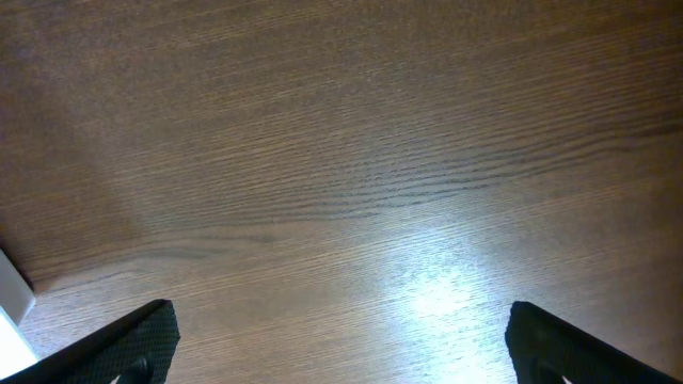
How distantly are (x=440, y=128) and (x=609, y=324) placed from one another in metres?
0.233

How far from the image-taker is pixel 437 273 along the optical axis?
262 millimetres

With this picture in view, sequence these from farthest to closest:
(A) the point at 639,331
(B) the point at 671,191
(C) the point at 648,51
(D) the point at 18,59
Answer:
1. (A) the point at 639,331
2. (B) the point at 671,191
3. (C) the point at 648,51
4. (D) the point at 18,59

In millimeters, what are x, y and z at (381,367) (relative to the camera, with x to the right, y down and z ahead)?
(36, 147, 286)

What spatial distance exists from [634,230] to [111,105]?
1.241ft

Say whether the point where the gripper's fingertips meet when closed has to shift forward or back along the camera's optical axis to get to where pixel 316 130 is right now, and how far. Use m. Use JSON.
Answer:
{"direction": "forward", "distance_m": 0.127}

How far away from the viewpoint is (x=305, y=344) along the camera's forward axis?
27.3 centimetres

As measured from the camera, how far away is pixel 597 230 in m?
0.261

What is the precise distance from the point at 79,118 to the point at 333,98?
0.511 feet

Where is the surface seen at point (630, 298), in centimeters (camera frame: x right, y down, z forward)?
(24.1, 8.9, 28.3)

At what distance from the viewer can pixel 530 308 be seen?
3.35 inches

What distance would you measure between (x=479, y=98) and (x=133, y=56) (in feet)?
0.699

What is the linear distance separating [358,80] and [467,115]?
0.076m

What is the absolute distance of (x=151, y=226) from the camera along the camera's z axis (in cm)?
23.4

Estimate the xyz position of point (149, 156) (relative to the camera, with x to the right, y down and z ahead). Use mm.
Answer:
(-120, -22, 219)

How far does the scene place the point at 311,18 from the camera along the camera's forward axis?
20.1cm

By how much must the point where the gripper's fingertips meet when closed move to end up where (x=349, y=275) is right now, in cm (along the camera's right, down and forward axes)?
(0.8, 2.8, 16.2)

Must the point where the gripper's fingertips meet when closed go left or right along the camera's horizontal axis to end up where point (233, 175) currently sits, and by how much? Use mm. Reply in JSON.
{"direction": "left", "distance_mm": 69}

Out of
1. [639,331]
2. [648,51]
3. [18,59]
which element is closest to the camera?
[18,59]

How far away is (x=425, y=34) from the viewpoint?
0.209m

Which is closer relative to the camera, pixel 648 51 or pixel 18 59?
pixel 18 59

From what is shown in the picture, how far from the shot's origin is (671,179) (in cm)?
25.2

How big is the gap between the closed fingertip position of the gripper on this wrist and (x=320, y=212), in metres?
0.146

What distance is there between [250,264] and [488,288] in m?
0.183

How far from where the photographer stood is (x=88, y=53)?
199 mm

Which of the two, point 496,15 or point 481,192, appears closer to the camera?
point 496,15
